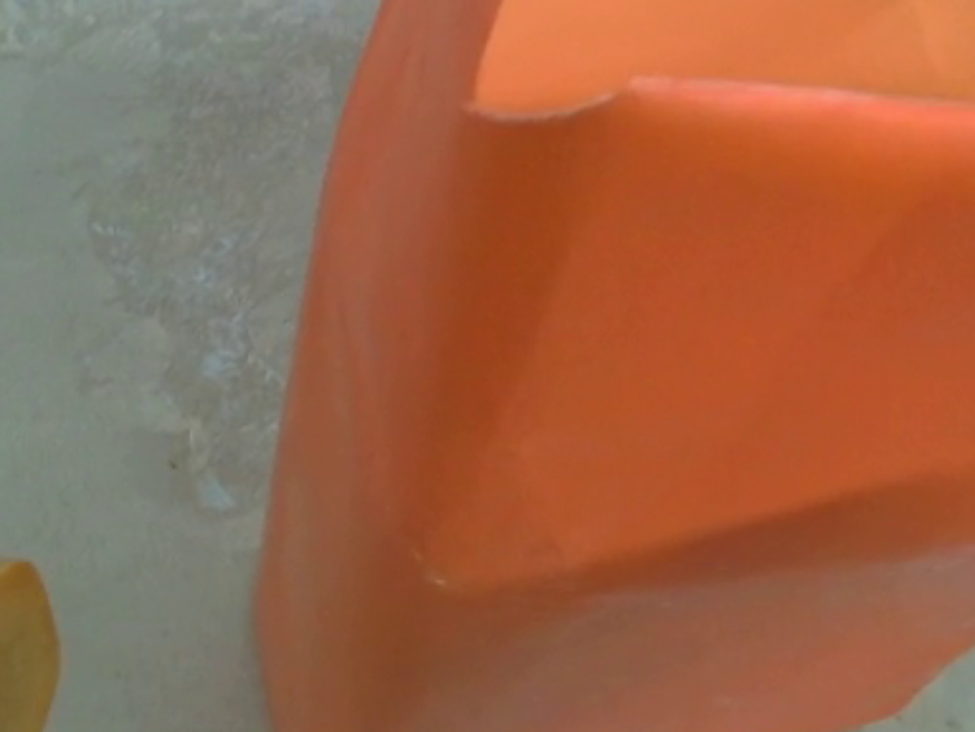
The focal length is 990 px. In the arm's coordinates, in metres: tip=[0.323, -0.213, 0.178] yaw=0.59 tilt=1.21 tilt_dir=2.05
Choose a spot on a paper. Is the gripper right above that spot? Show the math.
Paper: pixel (816, 340)
Where the gripper would land: (499, 643)
Gap right in the image ~ 0.018 m
Gap up in the image ~ 0.014 m
Image right, in the arm's axes = (cos(yaw), sin(yaw)) = (cos(0.59), sin(0.59)) = (0.831, 0.556)
Image up, in the arm's axes = (-sin(yaw), cos(yaw)) = (-0.556, 0.831)
Move = gap right * image right + gap up * image up = 0.018 * (0.831, 0.556) + 0.014 * (-0.556, 0.831) = (0.007, 0.022) m
Goal = tip + move = (0.323, -0.213) + (0.007, 0.022) = (0.330, -0.191) m
Length of the move = sqrt(0.007**2 + 0.022**2) = 0.023 m
Lined up (within 0.02 m)? 0.023 >= 0.02, so no
